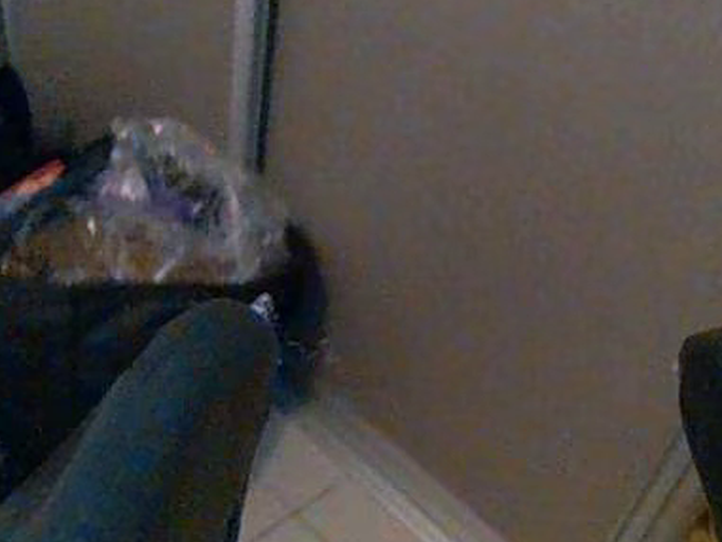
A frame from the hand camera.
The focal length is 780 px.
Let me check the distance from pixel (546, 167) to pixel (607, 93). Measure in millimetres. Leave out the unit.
90
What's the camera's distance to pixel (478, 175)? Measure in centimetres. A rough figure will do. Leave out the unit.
74
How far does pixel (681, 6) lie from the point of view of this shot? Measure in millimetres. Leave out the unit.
552
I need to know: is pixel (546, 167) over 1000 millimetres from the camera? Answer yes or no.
no
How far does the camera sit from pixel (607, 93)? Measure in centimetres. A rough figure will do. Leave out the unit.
62
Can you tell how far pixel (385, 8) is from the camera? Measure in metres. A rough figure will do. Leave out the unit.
0.75
